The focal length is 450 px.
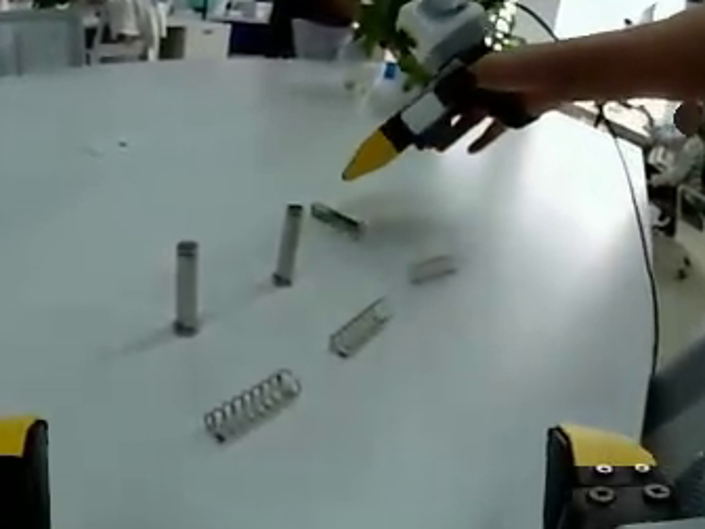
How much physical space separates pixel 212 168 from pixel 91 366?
30.1 cm

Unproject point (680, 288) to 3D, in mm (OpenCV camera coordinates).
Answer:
(2254, 223, 2428)

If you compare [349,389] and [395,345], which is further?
[395,345]

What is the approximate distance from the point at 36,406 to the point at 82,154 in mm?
357

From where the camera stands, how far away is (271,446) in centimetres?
19.6

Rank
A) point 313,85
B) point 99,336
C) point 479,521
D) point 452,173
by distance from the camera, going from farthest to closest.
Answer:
point 313,85 > point 452,173 > point 99,336 > point 479,521

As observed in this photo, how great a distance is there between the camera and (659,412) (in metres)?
0.278

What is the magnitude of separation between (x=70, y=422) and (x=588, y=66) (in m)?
0.408

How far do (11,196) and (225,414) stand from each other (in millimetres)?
308

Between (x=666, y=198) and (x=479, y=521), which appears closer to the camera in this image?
(x=479, y=521)

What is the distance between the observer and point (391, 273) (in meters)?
0.348

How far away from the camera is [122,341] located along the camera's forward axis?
8.85 inches

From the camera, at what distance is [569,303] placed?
1.195 feet

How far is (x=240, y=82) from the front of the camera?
0.898 meters

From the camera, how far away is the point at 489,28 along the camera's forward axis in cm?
32.0

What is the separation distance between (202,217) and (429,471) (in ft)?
0.897

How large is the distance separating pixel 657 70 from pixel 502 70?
0.132m

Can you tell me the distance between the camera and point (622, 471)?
0.265ft

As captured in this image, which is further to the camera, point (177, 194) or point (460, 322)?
point (177, 194)

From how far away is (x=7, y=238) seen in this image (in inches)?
10.56

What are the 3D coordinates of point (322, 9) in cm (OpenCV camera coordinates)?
(-8.9, -86.0, 132.5)

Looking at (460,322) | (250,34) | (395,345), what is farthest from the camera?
(250,34)

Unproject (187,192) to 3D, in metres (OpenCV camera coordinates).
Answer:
(-0.156, -0.067, 0.396)
